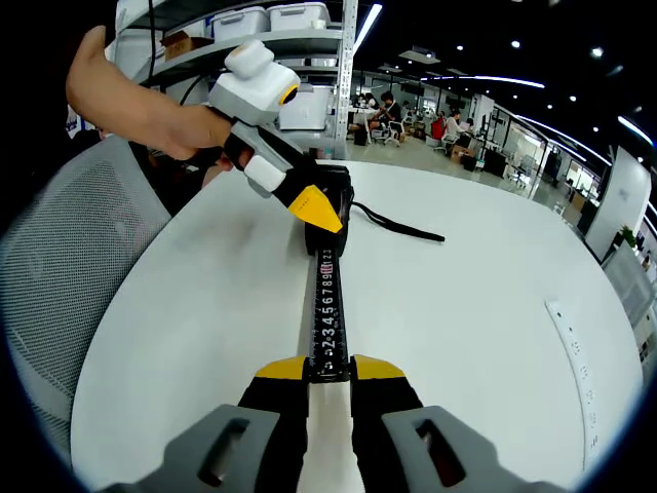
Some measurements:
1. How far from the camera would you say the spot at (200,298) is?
0.183 metres
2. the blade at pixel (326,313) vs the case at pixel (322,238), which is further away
the case
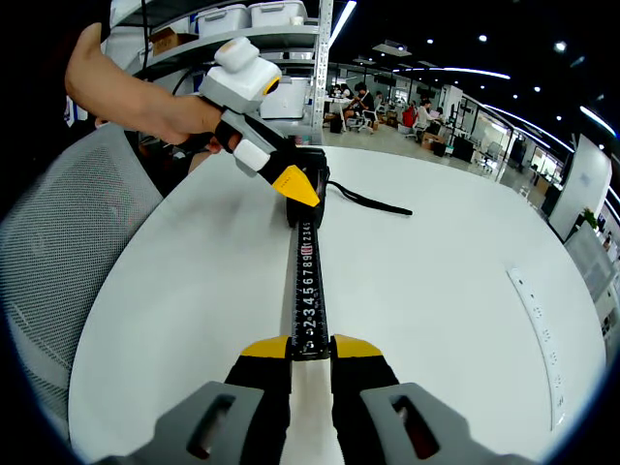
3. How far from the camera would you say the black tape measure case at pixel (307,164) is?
0.220 metres
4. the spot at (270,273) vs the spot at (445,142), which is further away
the spot at (445,142)
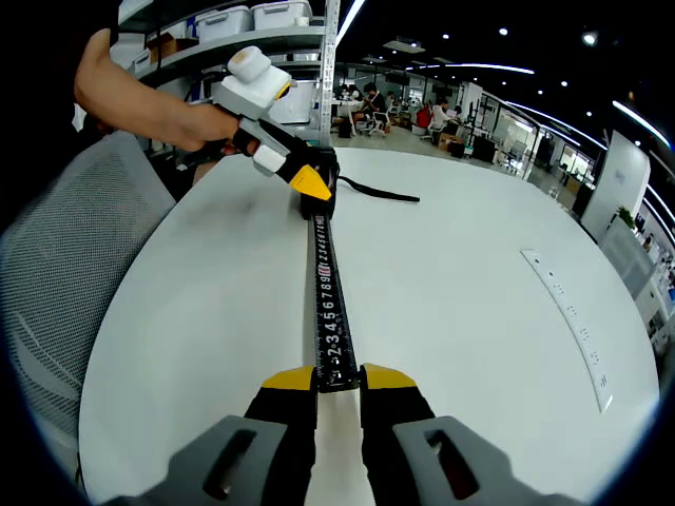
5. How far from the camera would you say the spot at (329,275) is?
0.187 metres
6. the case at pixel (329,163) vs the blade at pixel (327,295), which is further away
the case
